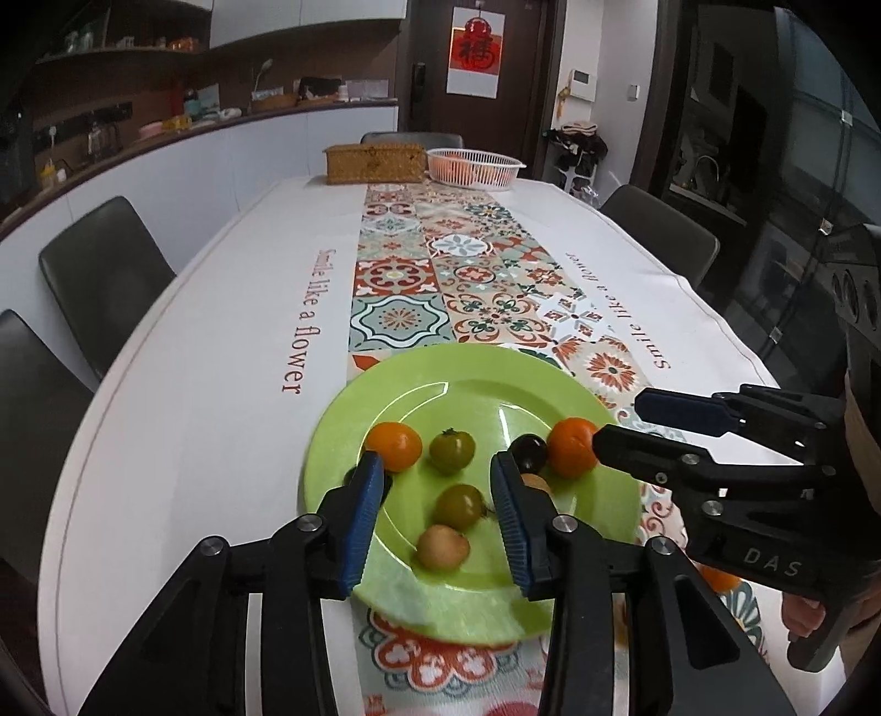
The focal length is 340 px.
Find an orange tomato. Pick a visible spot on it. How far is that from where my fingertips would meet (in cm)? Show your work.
Where the fingertips would meet: at (436, 462), depth ~ 13.1 cm
Orange tomato: at (394, 445), depth ~ 19.7 cm
Forward = object depth - fingertip depth = 19.7 - 13.1 = 6.6 cm
Right of the fingertips ~ -2.5 cm
Down from the fingertips ~ 0.7 cm
Total distance = sqrt(forward**2 + right**2 + down**2) = sqrt(6.6**2 + (-2.5)**2 + 0.7**2) = 7.1 cm
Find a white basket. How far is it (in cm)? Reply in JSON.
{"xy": [475, 167], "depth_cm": 73.1}
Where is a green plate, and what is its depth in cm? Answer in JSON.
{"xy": [474, 386], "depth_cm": 26.1}
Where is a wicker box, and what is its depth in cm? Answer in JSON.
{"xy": [375, 163], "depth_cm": 71.6}
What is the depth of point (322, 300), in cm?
35.1
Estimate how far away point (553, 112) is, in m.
1.57
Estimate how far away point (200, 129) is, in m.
0.91
